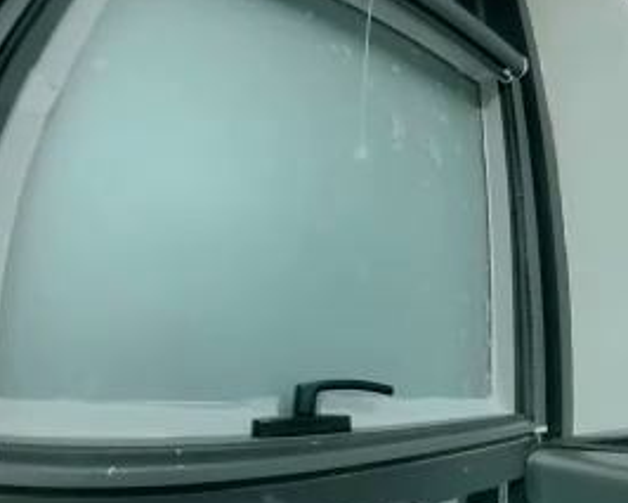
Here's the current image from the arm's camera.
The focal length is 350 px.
Point (282, 69) lies at roughly 0.734m from the camera.
Point (525, 161) has a depth from the camera of 0.790m.
Looking through the camera, point (482, 8) is about 1.000m away.
Between point (371, 234) and point (157, 468), the object deeper in the scene is point (371, 234).
